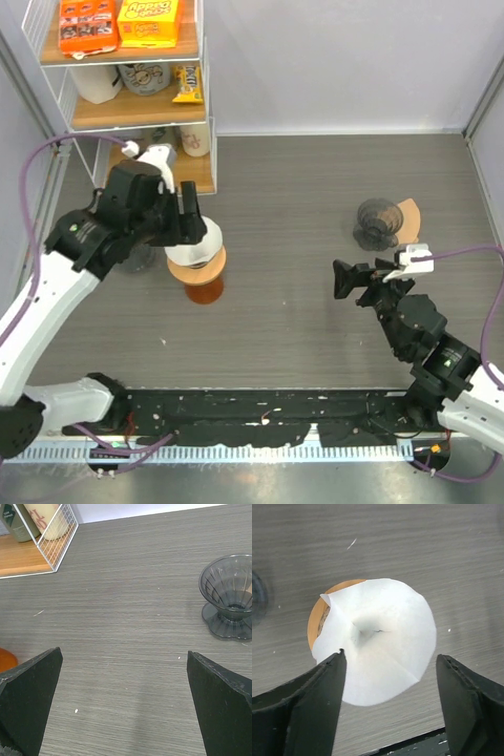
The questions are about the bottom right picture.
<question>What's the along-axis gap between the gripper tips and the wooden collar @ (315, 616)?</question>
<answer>8.9 centimetres or so.</answer>
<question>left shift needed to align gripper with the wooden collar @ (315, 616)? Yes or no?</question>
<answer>yes</answer>
